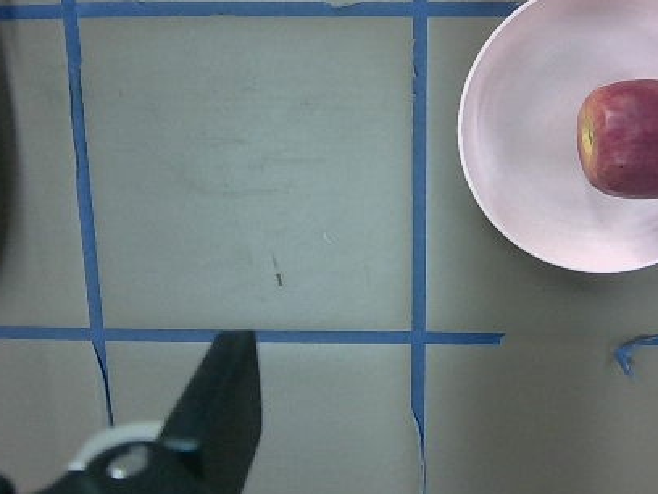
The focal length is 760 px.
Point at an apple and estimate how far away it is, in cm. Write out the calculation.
Pixel: (639, 126)
Edge pixels: (641, 79), (641, 197)
Size in pixels = 197 - 79 = 118 px
Physical size: about 7.1 cm
Depth = focal length * physical size / size in pixels = 760 * 7.1 / 118 = 45.7 cm
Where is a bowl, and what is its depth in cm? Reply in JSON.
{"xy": [586, 34], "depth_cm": 50.0}
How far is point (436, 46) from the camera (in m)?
0.509
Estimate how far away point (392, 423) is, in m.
0.566
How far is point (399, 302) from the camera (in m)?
0.546
